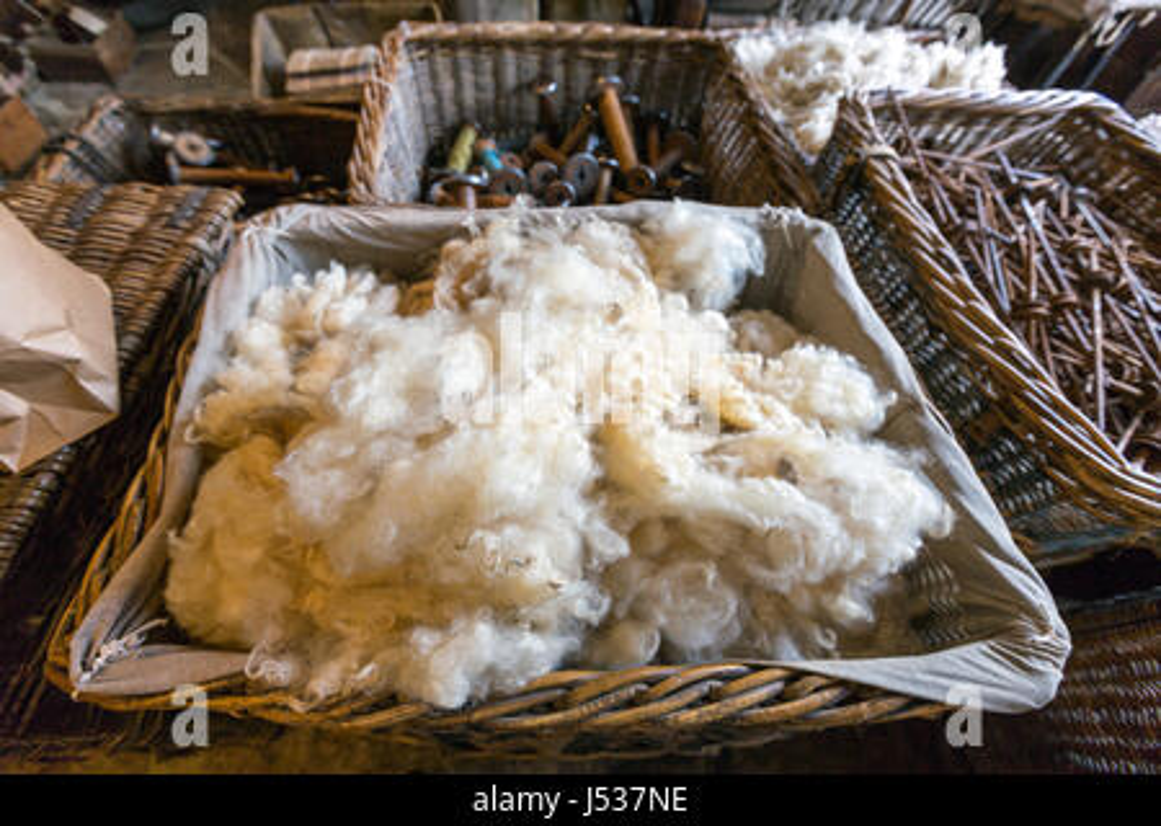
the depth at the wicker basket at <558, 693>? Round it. Its depth is about 37 centimeters.
